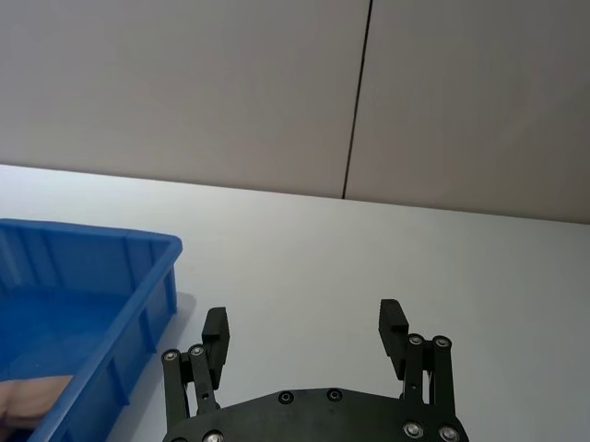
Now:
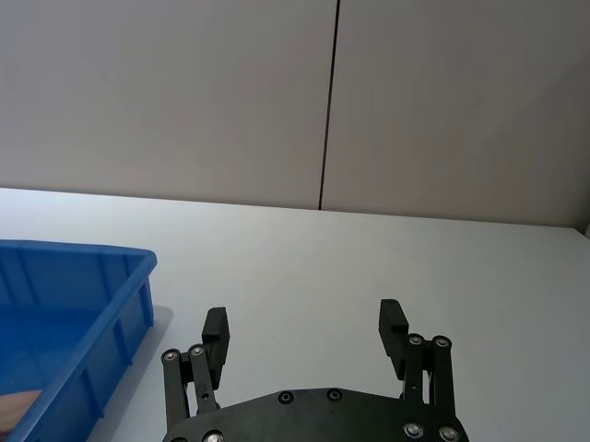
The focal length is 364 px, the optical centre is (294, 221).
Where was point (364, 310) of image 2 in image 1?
hidden
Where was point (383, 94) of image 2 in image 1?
[418, 79]
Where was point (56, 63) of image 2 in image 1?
[81, 40]
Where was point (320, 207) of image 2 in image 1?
[344, 195]
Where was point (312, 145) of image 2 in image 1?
[340, 132]
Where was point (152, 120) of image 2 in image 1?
[176, 101]
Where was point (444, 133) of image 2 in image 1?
[480, 122]
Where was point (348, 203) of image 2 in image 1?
[374, 192]
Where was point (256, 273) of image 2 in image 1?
[280, 262]
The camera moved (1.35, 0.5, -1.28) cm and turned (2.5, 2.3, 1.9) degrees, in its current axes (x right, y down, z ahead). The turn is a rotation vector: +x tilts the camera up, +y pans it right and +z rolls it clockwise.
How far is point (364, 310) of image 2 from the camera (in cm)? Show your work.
Match in image 1: hidden, so can't triangulate
Depth by eye ≈ 38.6 cm
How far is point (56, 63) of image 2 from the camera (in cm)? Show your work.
Match in image 1: (81, 40)
Lens distortion: small
With the camera's turn undone = (81, 40) rotated by (-2.5, -2.3, -1.9) degrees = (60, 63)
Disparity in x = 60 - 56 = 4 px, too small to triangulate
Depth by eye ≈ 52.0 cm
